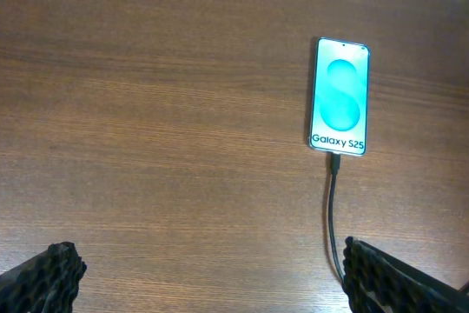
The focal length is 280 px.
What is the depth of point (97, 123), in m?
0.312
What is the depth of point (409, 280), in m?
0.068
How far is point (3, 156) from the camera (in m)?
0.294
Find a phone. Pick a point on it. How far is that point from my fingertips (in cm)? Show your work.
Where the fingertips would meet: at (212, 256), depth ≈ 9.5 cm
Phone: at (340, 88), depth ≈ 34.7 cm
Ahead = object depth − fingertip depth = 34.7 − 9.5 = 25.2 cm
Right of the fingertips ≈ 15.6 cm
Down from the fingertips ≈ -11.8 cm
Distance = √(ahead² + right² + down²) = √(25.2² + 15.6² + (-11.8)²) = 31.9 cm
